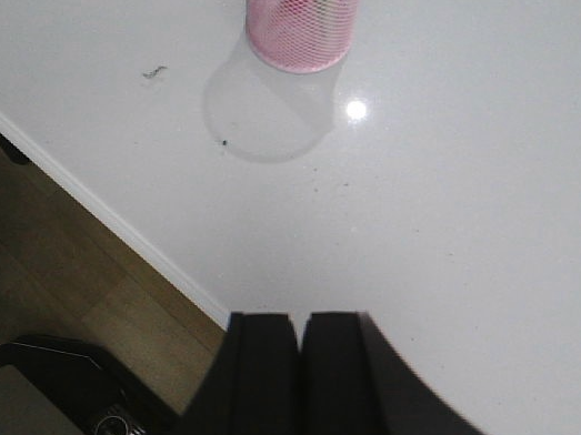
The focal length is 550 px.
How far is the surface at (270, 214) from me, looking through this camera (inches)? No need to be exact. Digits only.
14
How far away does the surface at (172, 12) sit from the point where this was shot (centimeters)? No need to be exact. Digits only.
41
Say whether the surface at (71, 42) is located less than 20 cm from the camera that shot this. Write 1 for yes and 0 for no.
0
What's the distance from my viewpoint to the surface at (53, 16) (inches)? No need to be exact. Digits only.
16
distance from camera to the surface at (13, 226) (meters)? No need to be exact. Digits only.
1.18
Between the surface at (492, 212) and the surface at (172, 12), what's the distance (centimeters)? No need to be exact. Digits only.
27
